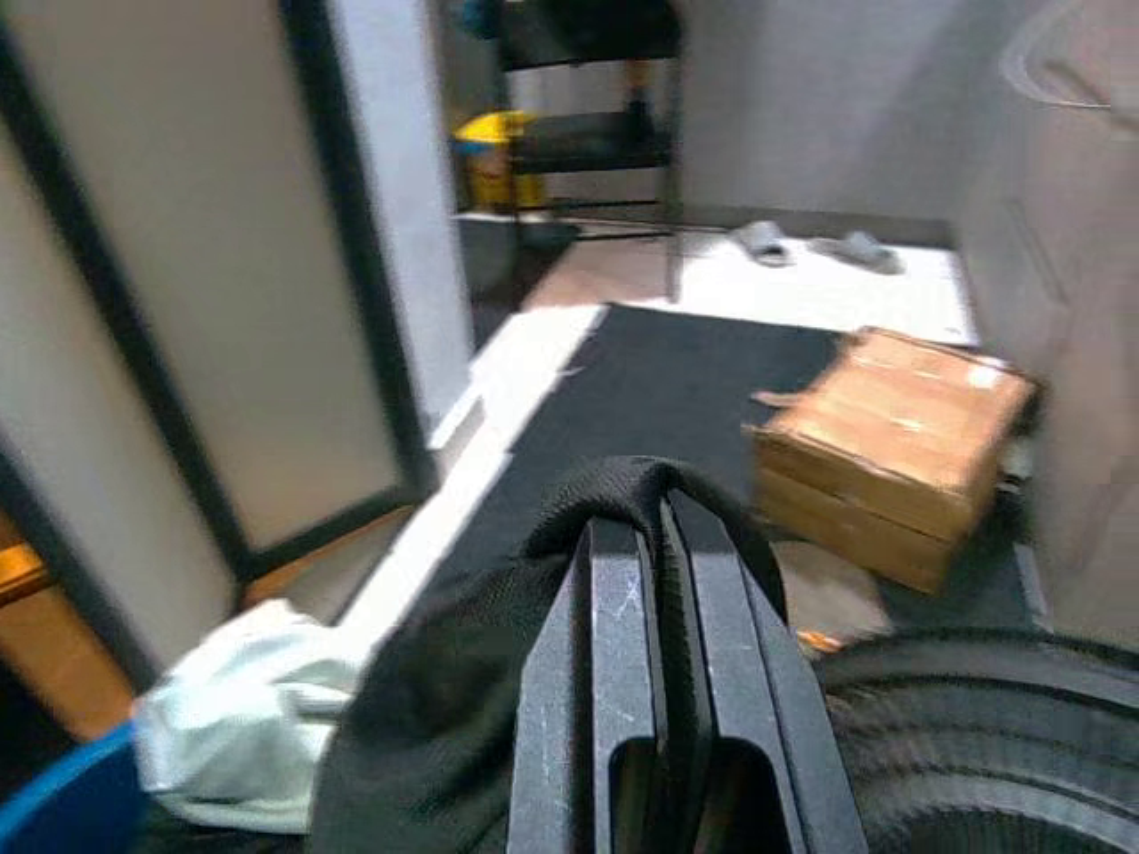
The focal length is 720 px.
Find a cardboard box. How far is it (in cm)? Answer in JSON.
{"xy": [880, 467], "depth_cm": 95.7}
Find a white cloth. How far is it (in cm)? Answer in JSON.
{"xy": [235, 725], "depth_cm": 31.3}
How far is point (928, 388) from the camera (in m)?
1.066
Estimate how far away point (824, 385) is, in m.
1.116
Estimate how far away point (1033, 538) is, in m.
1.029
